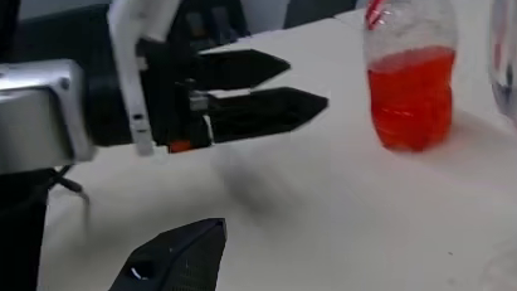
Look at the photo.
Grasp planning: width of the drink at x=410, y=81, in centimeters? 6.0 cm.
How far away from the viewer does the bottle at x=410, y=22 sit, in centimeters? 32.7 cm.
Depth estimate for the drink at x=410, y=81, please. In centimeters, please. 34.8 cm.
